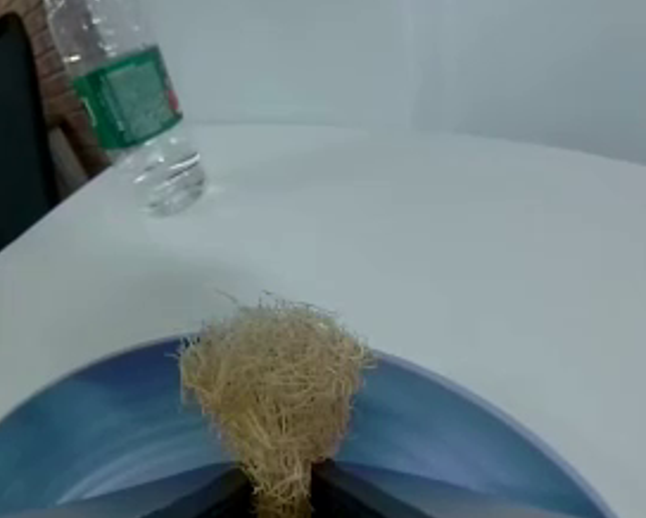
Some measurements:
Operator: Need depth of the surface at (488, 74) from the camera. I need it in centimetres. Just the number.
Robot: 27.4
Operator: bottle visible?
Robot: Yes
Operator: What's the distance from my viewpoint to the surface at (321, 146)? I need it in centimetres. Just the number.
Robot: 30.8
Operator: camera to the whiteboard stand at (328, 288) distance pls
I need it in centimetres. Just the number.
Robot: Not in view
